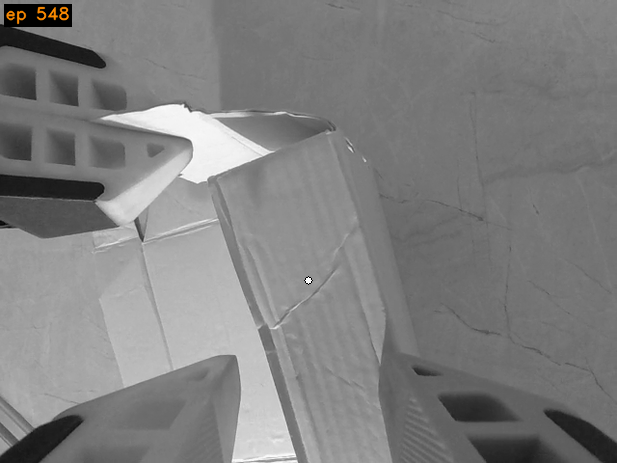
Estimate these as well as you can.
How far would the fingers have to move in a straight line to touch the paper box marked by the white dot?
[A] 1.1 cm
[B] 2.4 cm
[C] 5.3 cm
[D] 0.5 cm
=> B
